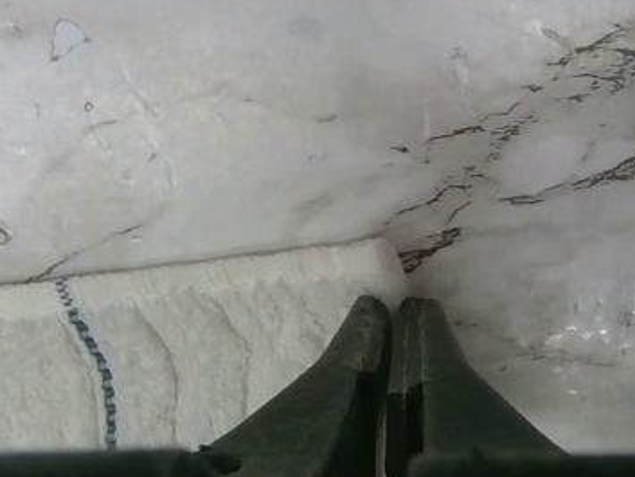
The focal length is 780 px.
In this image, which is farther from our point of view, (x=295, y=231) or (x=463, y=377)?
(x=295, y=231)

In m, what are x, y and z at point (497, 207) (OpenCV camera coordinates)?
(0.035, -0.006, 0.146)

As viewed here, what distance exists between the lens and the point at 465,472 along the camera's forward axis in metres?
0.03

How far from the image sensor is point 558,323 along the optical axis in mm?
150

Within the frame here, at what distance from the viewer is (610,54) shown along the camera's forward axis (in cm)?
13.7

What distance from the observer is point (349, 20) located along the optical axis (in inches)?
5.58

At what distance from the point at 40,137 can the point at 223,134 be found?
0.113 ft

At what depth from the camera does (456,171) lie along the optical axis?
14.6 centimetres

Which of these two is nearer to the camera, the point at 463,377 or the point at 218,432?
the point at 463,377

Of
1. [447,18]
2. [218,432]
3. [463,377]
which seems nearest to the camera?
[463,377]

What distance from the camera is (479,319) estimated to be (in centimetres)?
15.2

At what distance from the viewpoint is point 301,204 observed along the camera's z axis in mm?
151

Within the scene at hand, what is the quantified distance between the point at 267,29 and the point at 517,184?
2.14 inches

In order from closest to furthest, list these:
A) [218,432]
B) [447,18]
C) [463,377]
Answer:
[463,377] < [447,18] < [218,432]

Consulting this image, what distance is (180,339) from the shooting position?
0.16 m

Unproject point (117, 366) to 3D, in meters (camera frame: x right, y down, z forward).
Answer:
(-0.039, 0.025, 0.162)

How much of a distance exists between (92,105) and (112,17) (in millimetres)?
17

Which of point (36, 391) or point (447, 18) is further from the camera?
point (36, 391)

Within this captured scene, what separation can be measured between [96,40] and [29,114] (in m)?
0.02

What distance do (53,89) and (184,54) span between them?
25mm

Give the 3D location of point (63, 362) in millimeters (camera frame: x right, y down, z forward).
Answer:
(-49, 24, 163)

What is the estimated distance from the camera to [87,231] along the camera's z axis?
158 millimetres
